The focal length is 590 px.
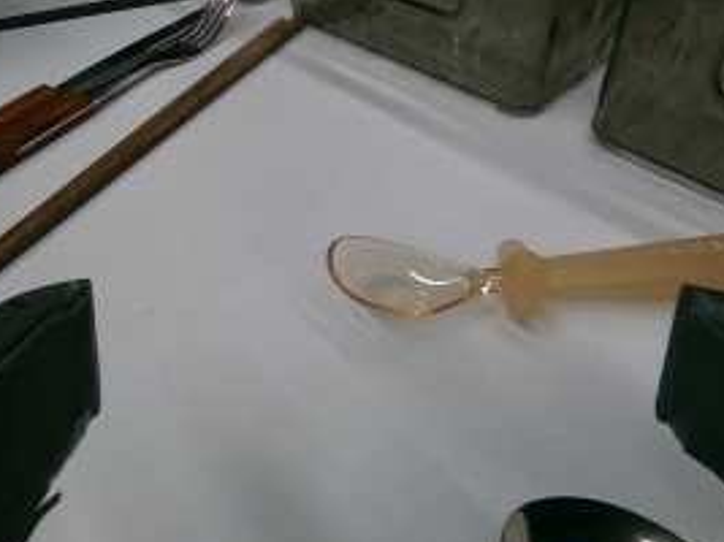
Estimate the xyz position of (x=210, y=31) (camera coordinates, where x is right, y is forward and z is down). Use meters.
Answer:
(-0.079, 0.299, -0.125)

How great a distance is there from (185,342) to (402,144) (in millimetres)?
111

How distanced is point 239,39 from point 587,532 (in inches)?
10.47

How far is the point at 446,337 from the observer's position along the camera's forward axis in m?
0.17

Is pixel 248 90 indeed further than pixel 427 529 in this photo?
Yes

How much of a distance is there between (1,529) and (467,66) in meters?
0.22

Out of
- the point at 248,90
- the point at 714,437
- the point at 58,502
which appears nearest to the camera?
the point at 714,437

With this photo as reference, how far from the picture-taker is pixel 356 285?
180mm

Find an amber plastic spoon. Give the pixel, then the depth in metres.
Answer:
(584,277), 0.167 metres

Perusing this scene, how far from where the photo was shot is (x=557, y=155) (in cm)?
21.4

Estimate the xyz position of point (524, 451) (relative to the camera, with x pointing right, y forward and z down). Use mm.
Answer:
(38, 143, 42)

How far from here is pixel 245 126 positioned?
243mm

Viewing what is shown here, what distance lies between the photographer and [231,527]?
0.14 metres

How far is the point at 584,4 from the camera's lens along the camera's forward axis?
212 mm

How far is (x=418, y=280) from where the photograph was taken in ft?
0.59

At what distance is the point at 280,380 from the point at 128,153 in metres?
0.13

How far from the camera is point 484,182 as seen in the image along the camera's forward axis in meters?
0.21

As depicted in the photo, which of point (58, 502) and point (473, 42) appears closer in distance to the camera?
point (58, 502)
